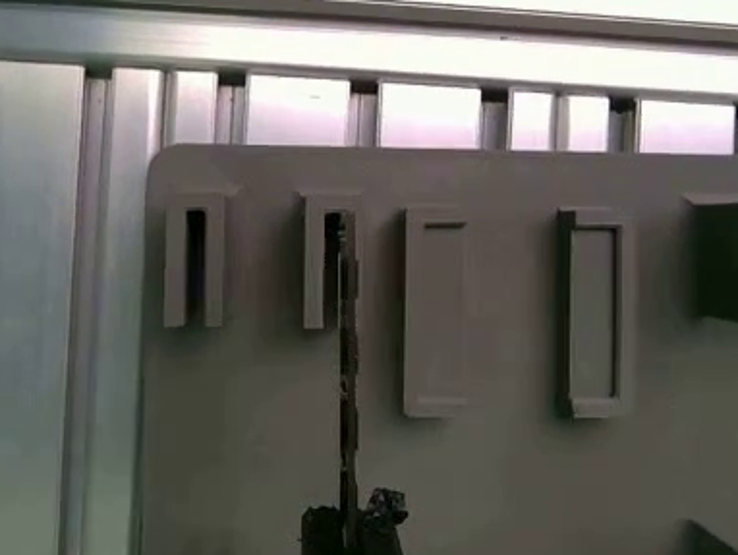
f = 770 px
If I'm looking through this camera, how far away is the surface at (288, 192)? -> About 0.219 m
Give the depth of the surface at (671, 399) relative to the camera. -> About 0.239 m
Find the distance between the surface at (737, 370) and the surface at (731, 316). -> About 0.028 m
Roughly how far is the surface at (254, 393) from the surface at (605, 155) in the actual scene? -> About 0.125 m
Estimate the camera's range to the surface at (605, 155). -> About 0.232 m
